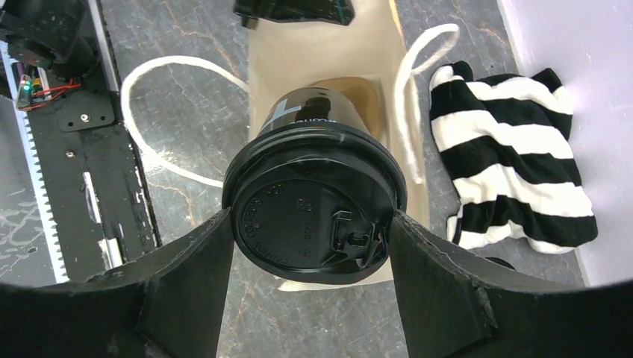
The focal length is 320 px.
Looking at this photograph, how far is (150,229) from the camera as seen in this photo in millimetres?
453

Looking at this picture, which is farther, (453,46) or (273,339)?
(453,46)

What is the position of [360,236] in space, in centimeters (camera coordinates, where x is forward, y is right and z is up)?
(14.9, 2.1, -2.6)

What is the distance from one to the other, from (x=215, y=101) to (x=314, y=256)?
0.40m

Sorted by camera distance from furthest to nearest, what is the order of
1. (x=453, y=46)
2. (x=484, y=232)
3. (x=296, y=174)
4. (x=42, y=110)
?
(x=453, y=46)
(x=484, y=232)
(x=42, y=110)
(x=296, y=174)

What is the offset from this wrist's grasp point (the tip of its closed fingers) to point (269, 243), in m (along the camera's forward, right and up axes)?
(0.002, -0.020, -0.013)

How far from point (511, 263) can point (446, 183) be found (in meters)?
0.19

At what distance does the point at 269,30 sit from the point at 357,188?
0.18m

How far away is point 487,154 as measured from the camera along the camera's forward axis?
53.3 cm

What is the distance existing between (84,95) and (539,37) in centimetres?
77.9

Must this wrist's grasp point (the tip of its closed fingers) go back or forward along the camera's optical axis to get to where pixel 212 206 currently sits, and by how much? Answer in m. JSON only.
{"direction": "forward", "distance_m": 0.327}

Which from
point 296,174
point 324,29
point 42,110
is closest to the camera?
point 296,174

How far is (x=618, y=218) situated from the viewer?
564 mm

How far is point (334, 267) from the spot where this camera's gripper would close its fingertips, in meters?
0.03

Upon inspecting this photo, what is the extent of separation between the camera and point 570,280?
609mm

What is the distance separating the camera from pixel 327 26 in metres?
0.27

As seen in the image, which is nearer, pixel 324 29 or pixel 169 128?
pixel 324 29

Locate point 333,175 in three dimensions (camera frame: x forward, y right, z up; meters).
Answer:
(0.135, 0.008, 0.002)

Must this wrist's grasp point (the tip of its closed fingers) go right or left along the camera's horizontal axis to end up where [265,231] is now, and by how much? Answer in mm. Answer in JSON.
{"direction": "left", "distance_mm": 21}

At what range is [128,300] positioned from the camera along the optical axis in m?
0.06

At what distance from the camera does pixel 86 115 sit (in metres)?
0.44

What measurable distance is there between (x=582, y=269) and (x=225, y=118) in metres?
0.72

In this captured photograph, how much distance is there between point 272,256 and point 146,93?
0.42 m

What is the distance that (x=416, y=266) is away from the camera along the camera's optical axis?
0.10 m

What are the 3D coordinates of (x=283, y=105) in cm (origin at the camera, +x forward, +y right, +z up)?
(18.3, -1.8, 4.2)

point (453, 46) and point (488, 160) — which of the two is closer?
point (488, 160)

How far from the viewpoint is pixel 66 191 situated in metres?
0.43
